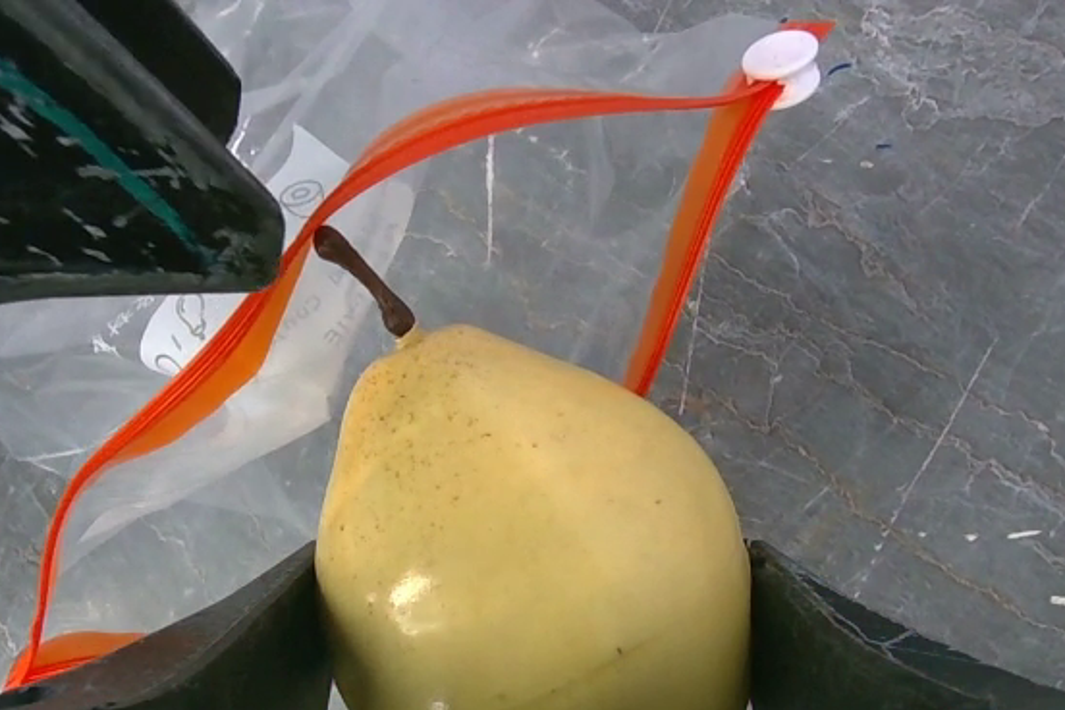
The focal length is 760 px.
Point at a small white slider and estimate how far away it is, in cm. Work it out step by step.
Pixel: (784, 56)
Edge pixels: (770, 35), (803, 101)
Apparent span = √((803 - 770)² + (101 - 35)²) = 74 px
Real span ≈ 1.5 cm
Distance from the camera = focal length × real span / apparent span = 760 × 1.5 / 74 = 15.4 cm
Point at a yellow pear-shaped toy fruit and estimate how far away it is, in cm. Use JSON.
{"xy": [535, 573], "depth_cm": 10.2}
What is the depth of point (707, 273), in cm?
24.7
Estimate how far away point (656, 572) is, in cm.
10.6
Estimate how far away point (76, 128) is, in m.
0.08
